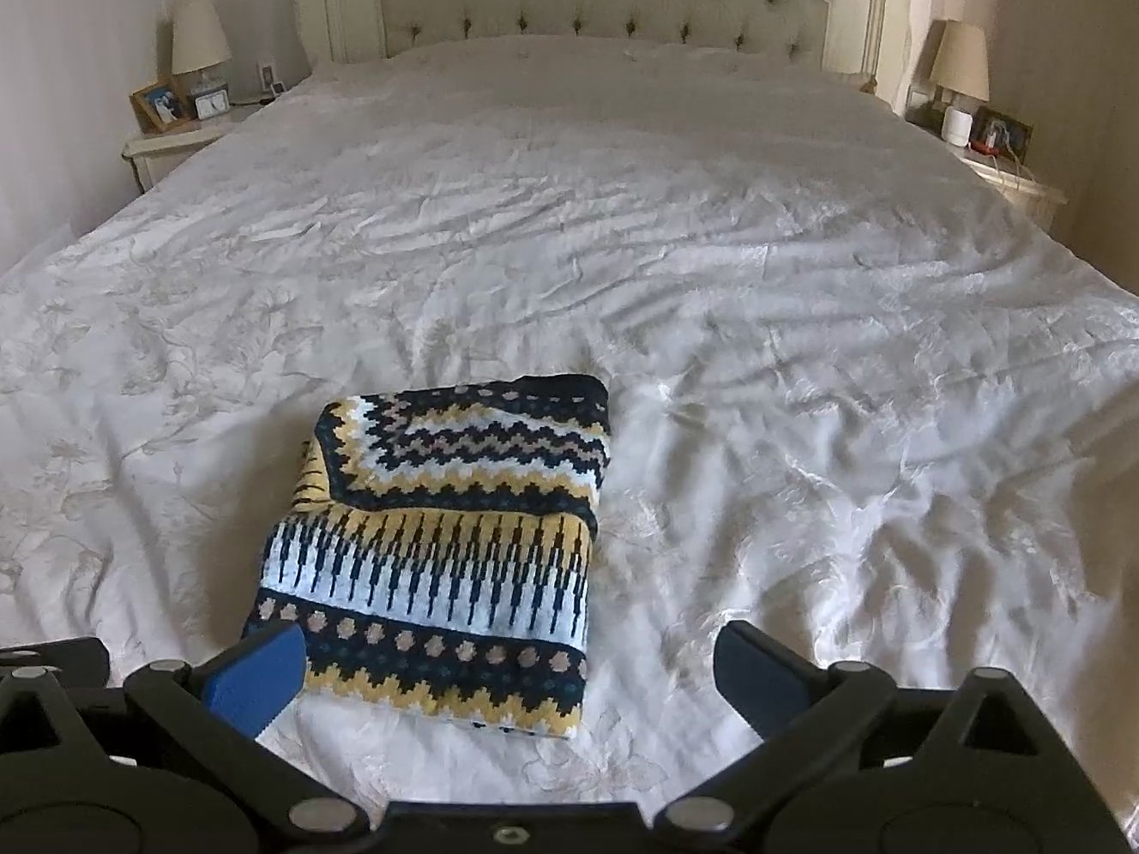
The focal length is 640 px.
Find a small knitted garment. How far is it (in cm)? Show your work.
Position in the image: (429, 554)
Edges: (278, 524), (589, 557)
Size in the image = √((589 - 278)² + (557 - 524)²) = 313 px
True size ≈ 18.3 cm
Distance from the camera = focal length × true size / size in the image = 640 × 18.3 / 313 = 37.4 cm
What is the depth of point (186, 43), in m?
1.40
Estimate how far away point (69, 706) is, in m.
0.07
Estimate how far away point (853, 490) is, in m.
0.40
